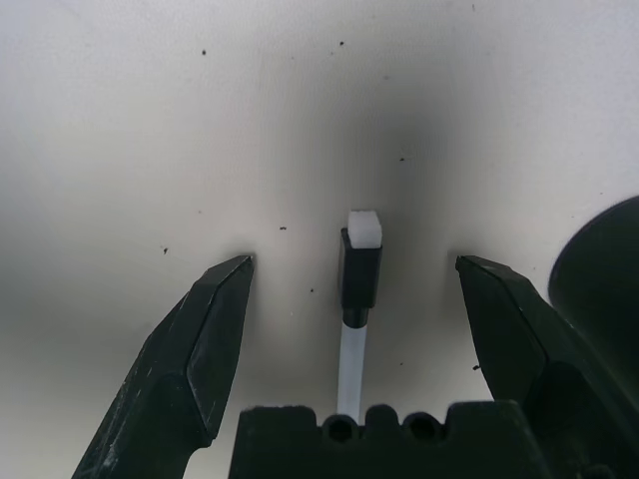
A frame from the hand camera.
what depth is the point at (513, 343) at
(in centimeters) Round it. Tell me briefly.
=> 9 cm, roughly.
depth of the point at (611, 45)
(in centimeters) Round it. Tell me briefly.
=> The depth is 10 cm.
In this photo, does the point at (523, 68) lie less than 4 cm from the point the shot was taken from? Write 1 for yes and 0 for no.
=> 0
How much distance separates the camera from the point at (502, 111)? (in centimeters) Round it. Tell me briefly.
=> Maybe 10 cm.
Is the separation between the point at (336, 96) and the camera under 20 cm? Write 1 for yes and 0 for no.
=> 1
